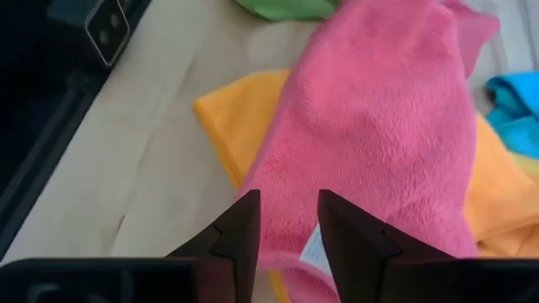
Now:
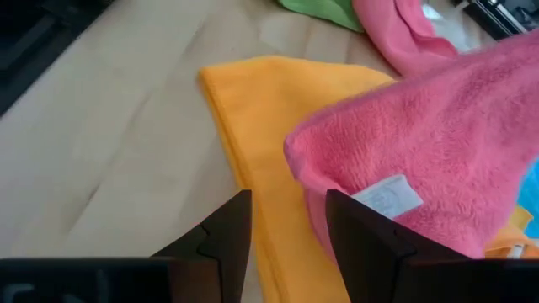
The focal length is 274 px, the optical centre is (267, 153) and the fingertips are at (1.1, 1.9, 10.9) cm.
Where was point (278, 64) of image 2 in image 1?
[262, 79]
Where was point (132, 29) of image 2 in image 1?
[135, 79]
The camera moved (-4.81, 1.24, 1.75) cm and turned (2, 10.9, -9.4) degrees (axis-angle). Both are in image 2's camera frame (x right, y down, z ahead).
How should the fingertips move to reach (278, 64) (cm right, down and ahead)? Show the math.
In image 1: (262, 79)
Lens distortion: small
Without the rotation = (262, 79) rotated by (-2, -10.9, 9.4) degrees = (221, 84)
Disparity in x = 221 - 278 = -57 px
Pixels from centre = 221 - 267 = -46 px
Depth = (focal length * move right - pixels from centre * move ahead) / disparity = (274 * (-4.81) - (-46) * 1.75) / (-57) = (-1317.94 - (-80.5)) / (-57) = -1237.44 / (-57) = 21.7 cm
Right of the camera = (x - centre x) * depth / focal length = (278 - 267) * 21.7 / 274 = 0.9 cm
Down from the camera = (y - centre y) * depth / focal length = (64 - 153) * 21.7 / 274 = -7.0 cm
From the fingertips = (right, down, depth) - fingertips = (0.9, -7.0, 21.7) - (1.1, 1.9, 10.9) = (-0.2, -8.9, 10.8) cm
Would closing now pinch that exact spot? no
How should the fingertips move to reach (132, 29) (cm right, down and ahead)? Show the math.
In image 1: (135, 79)
Lens distortion: small
Without the rotation = (135, 79) rotated by (-2, -10.9, 9.4) degrees = (81, 54)
Disparity in x = 81 - 132 = -51 px
Pixels from centre = 81 - 267 = -186 px
Depth = (focal length * move right - pixels from centre * move ahead) / disparity = (274 * (-4.81) - (-186) * 1.75) / (-51) = (-1317.94 - (-325.5)) / (-51) = -992.44 / (-51) = 19.5 cm
Right of the camera = (x - centre x) * depth / focal length = (132 - 267) * 19.5 / 274 = -9.6 cm
Down from the camera = (y - centre y) * depth / focal length = (29 - 153) * 19.5 / 274 = -8.8 cm
From the fingertips = (right, down, depth) - fingertips = (-9.6, -8.8, 19.5) - (1.1, 1.9, 10.9) = (-10.7, -10.7, 8.6) cm
Would closing now pinch that exact spot? no
